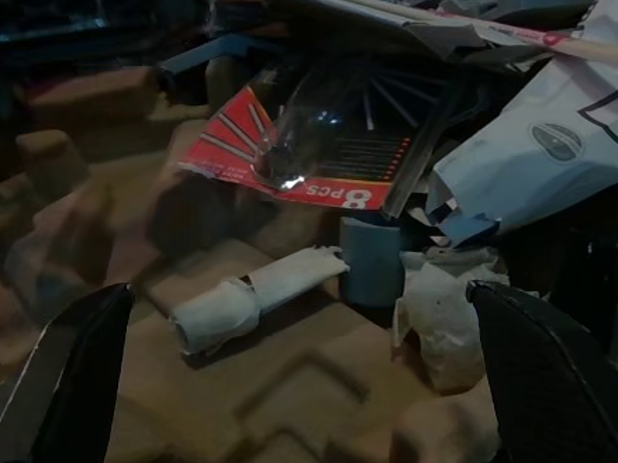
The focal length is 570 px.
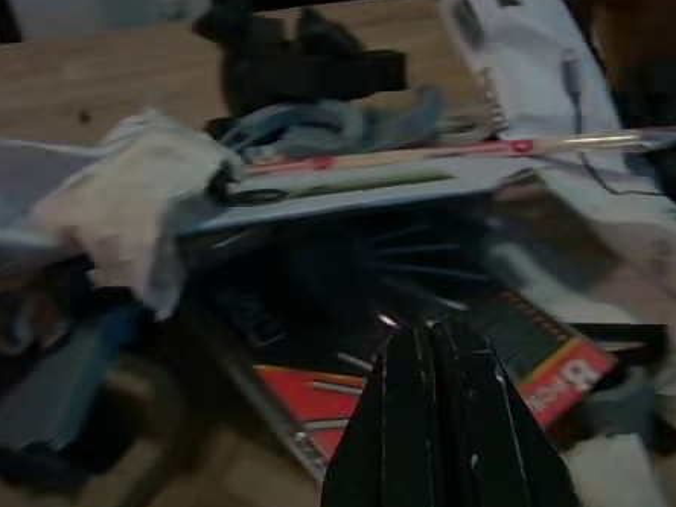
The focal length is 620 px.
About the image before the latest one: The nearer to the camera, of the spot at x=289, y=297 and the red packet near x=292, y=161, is the spot at x=289, y=297.
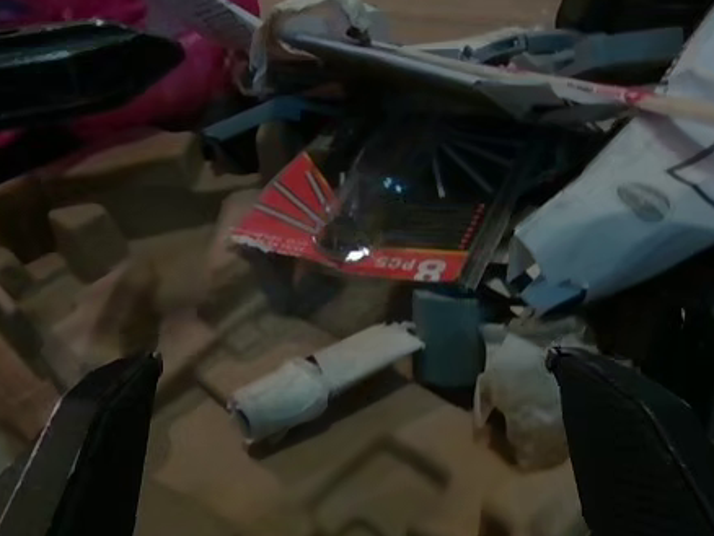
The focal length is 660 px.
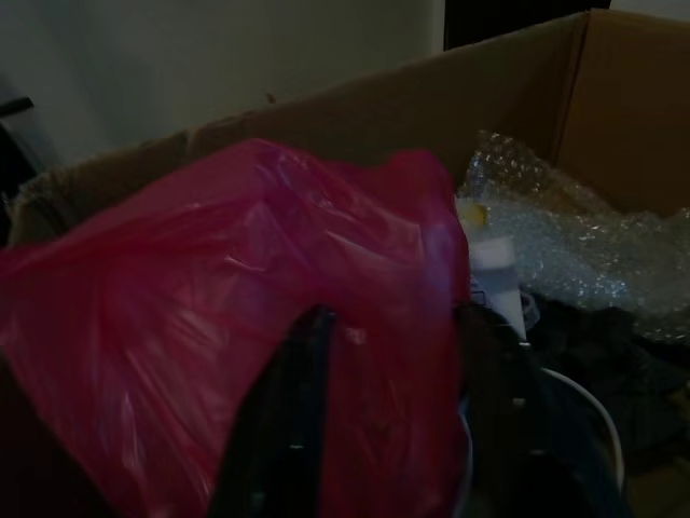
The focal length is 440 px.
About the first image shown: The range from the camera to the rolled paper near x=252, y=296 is 19.6 cm.
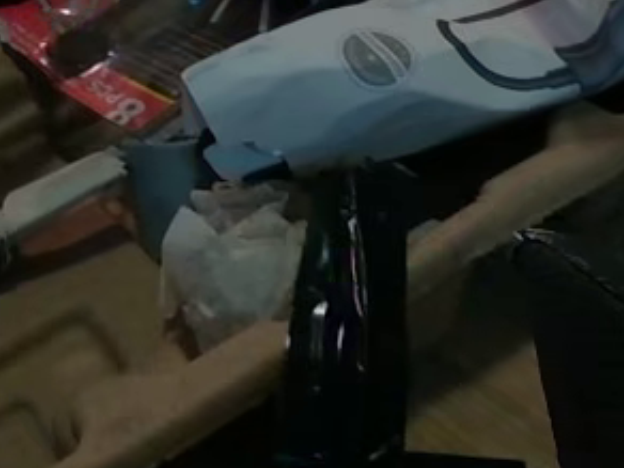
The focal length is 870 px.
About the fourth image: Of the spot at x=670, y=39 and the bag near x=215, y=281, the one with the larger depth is the spot at x=670, y=39.
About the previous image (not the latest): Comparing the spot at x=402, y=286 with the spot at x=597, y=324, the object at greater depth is the spot at x=597, y=324.
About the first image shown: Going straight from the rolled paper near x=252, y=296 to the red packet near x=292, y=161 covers 6.6 cm.
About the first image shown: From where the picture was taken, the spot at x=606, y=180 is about 18.8 cm away.
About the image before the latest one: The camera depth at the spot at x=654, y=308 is 27.7 cm.
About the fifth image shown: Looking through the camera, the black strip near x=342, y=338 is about 16.7 cm away.
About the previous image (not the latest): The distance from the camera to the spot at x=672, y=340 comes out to 27.5 cm.
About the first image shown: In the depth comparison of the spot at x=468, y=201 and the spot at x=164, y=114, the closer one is the spot at x=468, y=201.
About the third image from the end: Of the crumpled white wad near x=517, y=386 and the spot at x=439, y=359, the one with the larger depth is the spot at x=439, y=359.
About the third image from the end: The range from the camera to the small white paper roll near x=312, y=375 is 20.8 cm.
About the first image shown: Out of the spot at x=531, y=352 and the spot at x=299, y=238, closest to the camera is the spot at x=531, y=352.
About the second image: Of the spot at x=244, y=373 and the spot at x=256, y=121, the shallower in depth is the spot at x=244, y=373.
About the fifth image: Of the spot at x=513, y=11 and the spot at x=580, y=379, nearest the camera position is the spot at x=580, y=379.
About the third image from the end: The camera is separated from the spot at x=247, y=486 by 19.6 cm.
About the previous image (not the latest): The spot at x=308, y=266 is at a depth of 12.5 cm.
